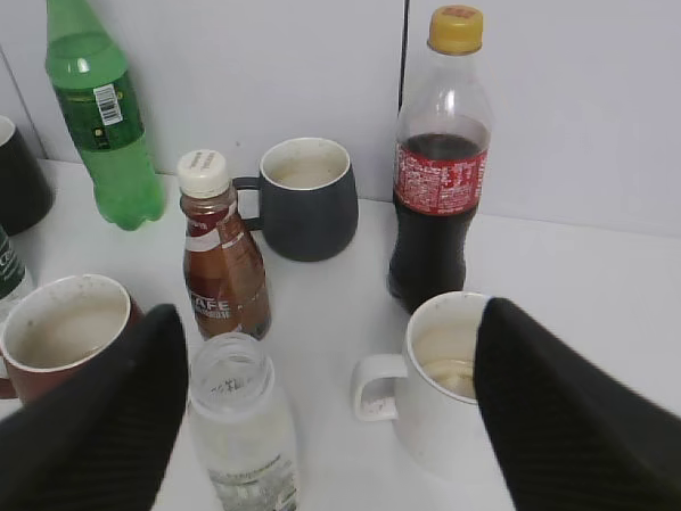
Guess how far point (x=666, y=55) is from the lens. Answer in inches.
15.7

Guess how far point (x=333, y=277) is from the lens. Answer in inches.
18.8

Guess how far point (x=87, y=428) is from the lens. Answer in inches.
3.0

